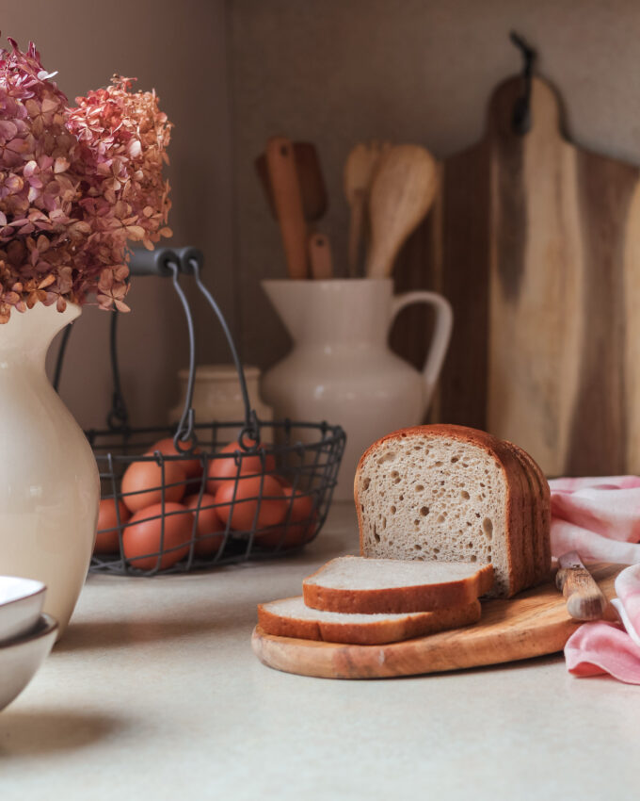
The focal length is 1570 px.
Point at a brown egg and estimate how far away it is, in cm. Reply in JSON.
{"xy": [152, 536], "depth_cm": 116.5}
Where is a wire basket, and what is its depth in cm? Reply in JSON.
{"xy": [203, 471], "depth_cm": 121.6}
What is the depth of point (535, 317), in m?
1.689
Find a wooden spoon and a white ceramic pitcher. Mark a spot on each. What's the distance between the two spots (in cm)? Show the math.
Wooden spoon: at (287, 204), depth ≈ 154.2 cm
White ceramic pitcher: at (351, 361), depth ≈ 151.9 cm
Difference in the image plane ≈ 16.6 cm
Depth difference = 154.2 - 151.9 = 2.3 cm
Total distance = √(difference in the image plane² + depth difference²) = √(16.6² + 2.3²) = 16.8 cm
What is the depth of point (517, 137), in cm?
167.4
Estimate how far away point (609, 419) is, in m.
1.664
